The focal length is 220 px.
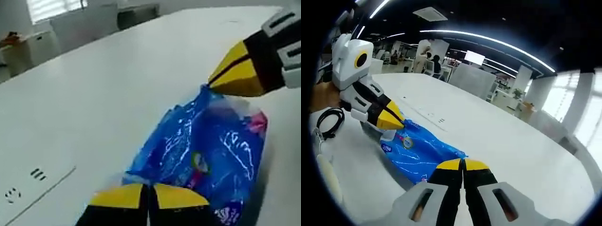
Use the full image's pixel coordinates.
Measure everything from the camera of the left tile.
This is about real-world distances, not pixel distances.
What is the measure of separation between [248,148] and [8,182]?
0.256m

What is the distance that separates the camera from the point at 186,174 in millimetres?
126

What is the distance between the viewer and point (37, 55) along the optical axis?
8.694 ft

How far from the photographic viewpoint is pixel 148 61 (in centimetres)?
51.8

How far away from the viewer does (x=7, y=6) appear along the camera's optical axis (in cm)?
386.2

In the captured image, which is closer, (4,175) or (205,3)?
(4,175)

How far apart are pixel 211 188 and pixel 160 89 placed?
265 mm

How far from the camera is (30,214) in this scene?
177mm

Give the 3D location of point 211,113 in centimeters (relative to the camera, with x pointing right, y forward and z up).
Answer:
(4.6, 16.3, -0.1)

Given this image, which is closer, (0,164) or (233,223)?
(233,223)

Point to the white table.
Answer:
(84,118)

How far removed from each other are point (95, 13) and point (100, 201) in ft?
5.202

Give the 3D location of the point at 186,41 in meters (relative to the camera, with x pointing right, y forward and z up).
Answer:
(0.106, 0.629, 0.209)

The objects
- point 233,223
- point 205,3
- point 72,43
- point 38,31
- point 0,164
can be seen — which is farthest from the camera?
point 38,31

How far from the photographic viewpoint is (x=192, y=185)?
0.125 metres

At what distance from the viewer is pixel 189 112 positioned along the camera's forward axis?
16.0 centimetres

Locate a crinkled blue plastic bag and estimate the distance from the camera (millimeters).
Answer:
(202, 148), 142 millimeters

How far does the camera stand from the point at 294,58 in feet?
0.424

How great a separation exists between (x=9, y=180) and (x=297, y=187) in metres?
0.301
